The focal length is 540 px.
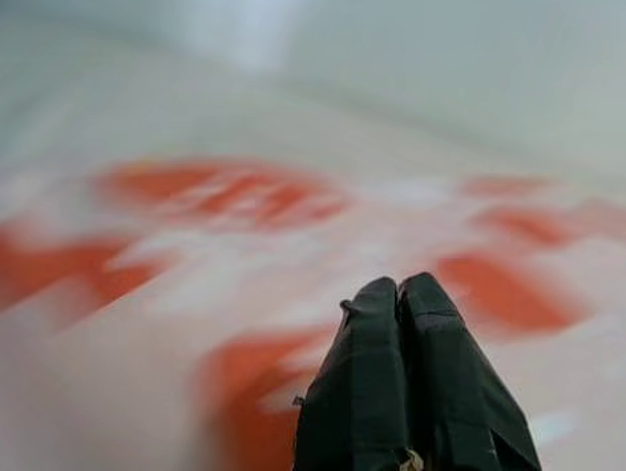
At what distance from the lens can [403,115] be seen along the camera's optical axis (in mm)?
852

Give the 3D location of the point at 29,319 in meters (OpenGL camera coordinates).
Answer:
(-0.073, -0.022, -0.147)

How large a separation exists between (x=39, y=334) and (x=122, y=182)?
0.279 ft

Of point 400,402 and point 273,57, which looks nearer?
point 400,402

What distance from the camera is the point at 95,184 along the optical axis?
213 mm

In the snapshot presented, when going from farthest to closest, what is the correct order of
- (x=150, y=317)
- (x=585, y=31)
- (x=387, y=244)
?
(x=585, y=31) > (x=387, y=244) > (x=150, y=317)

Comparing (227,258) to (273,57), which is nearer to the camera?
(227,258)

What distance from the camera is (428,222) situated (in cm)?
22.8

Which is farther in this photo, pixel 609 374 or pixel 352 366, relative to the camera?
pixel 609 374

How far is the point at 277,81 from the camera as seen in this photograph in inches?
33.65

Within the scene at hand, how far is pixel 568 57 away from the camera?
798 mm

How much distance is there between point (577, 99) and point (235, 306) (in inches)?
32.36

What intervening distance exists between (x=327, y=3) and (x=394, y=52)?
0.120m

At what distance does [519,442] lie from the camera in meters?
0.068

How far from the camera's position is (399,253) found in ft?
0.652

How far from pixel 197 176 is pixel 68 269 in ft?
0.258

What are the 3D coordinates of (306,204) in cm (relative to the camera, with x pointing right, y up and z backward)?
(-0.2, 1.2, -22.3)

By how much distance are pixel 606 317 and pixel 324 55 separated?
2.355ft

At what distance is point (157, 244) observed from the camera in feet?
0.586

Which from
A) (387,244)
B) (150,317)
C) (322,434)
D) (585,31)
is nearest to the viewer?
(322,434)

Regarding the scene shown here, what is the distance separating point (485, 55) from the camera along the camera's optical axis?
2.657 ft

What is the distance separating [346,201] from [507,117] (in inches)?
27.52

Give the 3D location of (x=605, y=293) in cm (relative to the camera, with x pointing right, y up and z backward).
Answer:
(11.0, -2.2, -20.1)
